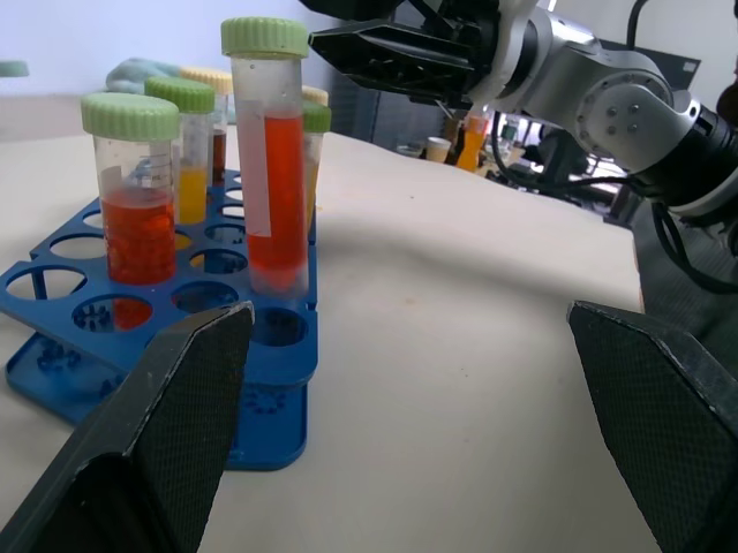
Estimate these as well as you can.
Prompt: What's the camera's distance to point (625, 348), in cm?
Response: 7.9 cm.

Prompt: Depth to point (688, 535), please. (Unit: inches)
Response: 2.5 in.

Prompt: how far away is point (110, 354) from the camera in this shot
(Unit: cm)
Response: 15.7 cm.

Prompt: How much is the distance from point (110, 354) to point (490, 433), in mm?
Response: 167 mm.

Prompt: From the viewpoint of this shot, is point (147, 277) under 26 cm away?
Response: Yes.

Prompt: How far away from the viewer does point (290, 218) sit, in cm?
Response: 19.8 cm.

